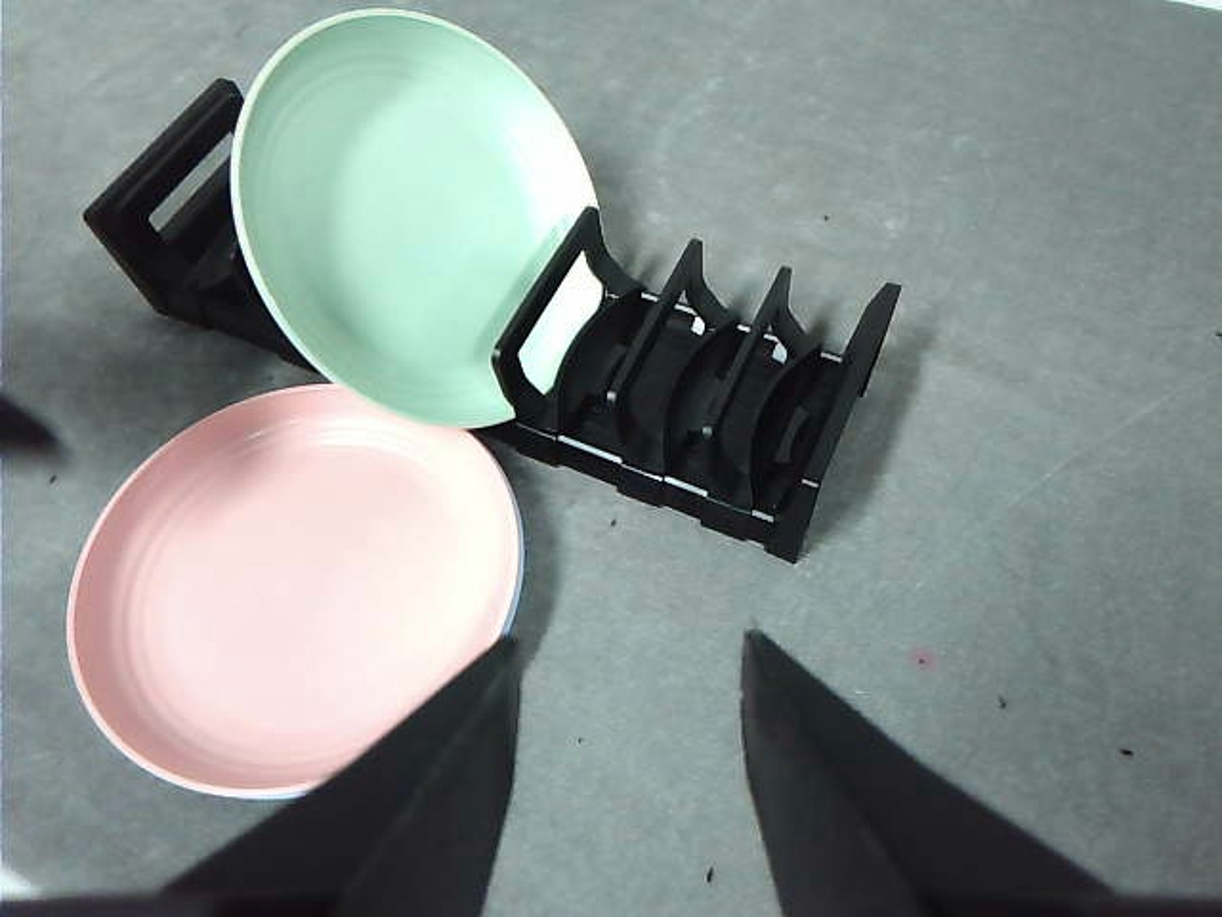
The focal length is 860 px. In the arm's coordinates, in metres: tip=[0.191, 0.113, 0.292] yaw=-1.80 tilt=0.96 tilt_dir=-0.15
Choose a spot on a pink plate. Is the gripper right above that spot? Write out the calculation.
Pink plate: at (287, 572)
Going straight down, the gripper lands at: (693, 898)
Error right in the image ≈ -0.193 m
Error up in the image ≈ 0.139 m
Image right, in the arm's axes = (cos(yaw), sin(yaw)) = (cos(-1.80), sin(-1.80)) = (-0.227, -0.974)
Image up, in the arm's axes = (-sin(yaw), cos(yaw)) = (0.974, -0.227)
Move = error right × image right + error up × image up = -0.193 × (-0.227, -0.974) + 0.139 × (0.974, -0.227) = (0.179, 0.156) m
New position = tip + move = (0.191, 0.113) + (0.179, 0.156) = (0.370, 0.269) m
Length of the move = √(0.179² + 0.156²) = 0.237 m
Lined up (within 0.02 m)? 0.237 ≥ 0.02, so no
